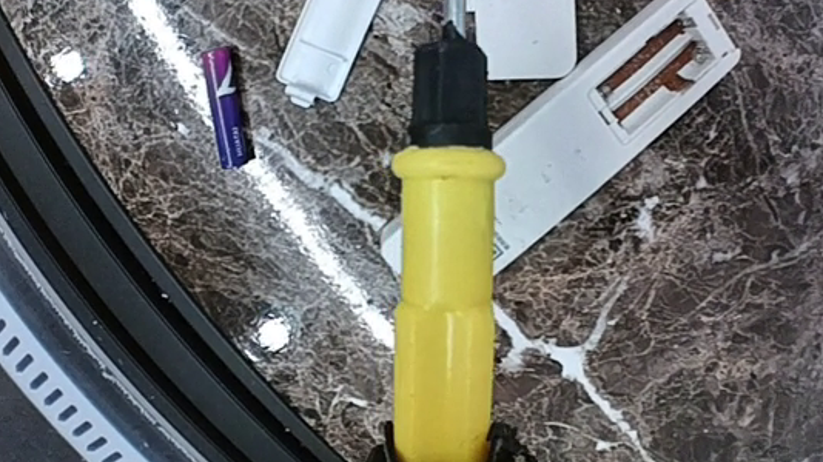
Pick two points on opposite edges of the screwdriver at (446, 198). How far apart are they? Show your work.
True size ≈ 1.5 cm
Edges: (403, 198), (493, 198)
Apparent size = 493 - 403 = 90 px
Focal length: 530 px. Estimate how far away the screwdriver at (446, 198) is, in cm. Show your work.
Distance = focal length * true size / apparent size = 530 * 1.5 / 90 = 8.8 cm
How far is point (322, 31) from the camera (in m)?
0.175
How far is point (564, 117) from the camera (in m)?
0.170
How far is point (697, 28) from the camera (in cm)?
16.7
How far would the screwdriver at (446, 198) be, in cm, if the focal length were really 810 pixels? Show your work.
Distance = focal length * true size / apparent size = 810 * 1.5 / 90 = 13.5 cm
